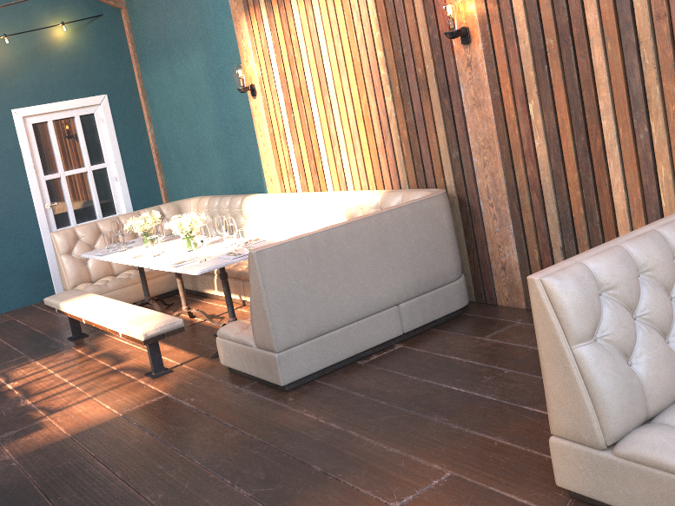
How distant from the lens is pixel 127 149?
924cm

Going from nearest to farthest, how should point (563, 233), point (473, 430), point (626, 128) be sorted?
point (473, 430)
point (626, 128)
point (563, 233)

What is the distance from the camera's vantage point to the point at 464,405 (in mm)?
3910

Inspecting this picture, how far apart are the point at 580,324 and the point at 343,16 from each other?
151 inches

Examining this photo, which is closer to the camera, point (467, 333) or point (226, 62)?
point (467, 333)

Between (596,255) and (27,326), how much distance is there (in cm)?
622

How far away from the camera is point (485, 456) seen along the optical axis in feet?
11.1

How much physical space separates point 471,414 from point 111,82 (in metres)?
6.88

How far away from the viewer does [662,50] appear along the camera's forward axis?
3.97m

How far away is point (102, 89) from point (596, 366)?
7.69m

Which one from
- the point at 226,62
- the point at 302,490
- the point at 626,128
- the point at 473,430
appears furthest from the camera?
the point at 226,62

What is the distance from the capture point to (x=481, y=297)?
5.51m

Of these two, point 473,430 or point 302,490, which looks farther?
point 473,430

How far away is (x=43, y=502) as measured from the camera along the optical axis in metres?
3.69

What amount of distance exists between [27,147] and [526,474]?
717 cm

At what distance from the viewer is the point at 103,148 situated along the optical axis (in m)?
9.09

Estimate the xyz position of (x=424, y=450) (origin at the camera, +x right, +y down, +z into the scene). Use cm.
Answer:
(39, 88, 353)

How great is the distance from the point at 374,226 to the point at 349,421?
4.43 feet

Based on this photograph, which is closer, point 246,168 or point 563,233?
point 563,233

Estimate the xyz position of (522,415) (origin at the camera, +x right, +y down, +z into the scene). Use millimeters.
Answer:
(858, 752, 3691)

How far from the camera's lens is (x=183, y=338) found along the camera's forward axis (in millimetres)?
6089

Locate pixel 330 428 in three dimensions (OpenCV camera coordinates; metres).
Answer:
(-0.04, 0.88, 3.93)

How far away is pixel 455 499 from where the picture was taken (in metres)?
3.08
